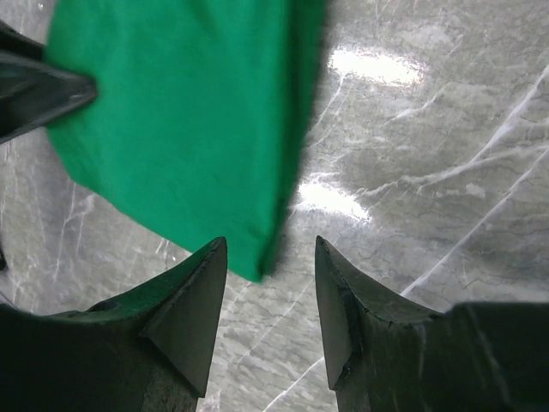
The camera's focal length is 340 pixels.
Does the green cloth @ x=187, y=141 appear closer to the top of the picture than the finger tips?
yes
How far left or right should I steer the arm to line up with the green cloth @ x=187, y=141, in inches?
2.2 in left
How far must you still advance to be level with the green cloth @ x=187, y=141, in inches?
3.4 in
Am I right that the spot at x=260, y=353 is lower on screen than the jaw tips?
yes
